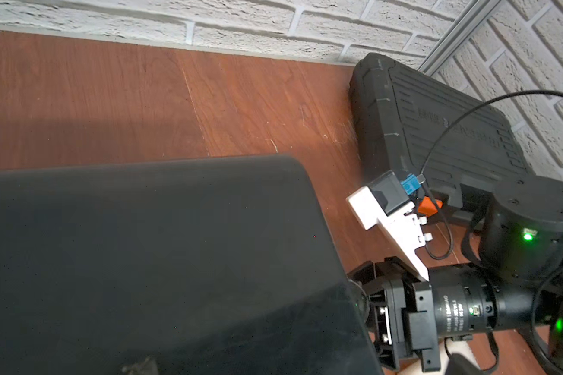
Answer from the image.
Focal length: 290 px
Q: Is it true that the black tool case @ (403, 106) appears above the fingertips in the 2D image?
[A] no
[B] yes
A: [B]
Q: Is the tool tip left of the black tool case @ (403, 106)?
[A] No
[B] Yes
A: [B]
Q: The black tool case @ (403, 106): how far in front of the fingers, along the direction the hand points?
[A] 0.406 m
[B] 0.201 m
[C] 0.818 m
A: [A]
